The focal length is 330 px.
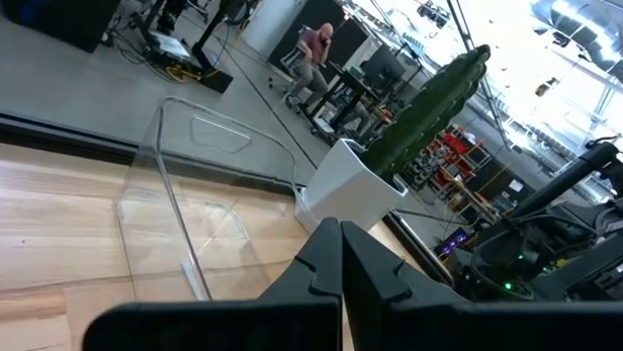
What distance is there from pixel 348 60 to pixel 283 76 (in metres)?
1.11

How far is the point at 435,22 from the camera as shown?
3.76 metres

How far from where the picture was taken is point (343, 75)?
11.200 feet

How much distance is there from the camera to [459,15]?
3.48 meters

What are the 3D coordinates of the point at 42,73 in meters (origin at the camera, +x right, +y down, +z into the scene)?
(-1.449, -0.551, 1.759)

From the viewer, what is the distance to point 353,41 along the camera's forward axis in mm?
3456

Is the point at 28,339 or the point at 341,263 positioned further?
the point at 28,339

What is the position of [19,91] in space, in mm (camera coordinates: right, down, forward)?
(-1399, -402, 1564)

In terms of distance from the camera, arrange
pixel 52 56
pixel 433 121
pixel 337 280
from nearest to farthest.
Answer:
pixel 337 280 < pixel 433 121 < pixel 52 56

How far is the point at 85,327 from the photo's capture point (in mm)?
207

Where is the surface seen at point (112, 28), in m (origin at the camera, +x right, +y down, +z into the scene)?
(-1.535, -1.133, 2.519)

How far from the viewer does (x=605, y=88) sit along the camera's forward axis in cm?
331.3

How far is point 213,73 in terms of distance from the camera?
9.689ft

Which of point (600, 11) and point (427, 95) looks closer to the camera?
point (427, 95)

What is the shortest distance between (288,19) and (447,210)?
116.80 inches

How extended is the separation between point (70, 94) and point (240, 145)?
1.83 metres

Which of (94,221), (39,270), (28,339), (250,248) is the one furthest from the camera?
(250,248)

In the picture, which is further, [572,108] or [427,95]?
[572,108]

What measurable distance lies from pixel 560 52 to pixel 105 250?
4.28 metres

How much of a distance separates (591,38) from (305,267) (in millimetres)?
4159

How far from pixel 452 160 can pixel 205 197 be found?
12.880 ft

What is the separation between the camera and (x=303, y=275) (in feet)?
0.22

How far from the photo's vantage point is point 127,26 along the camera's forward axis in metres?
2.75
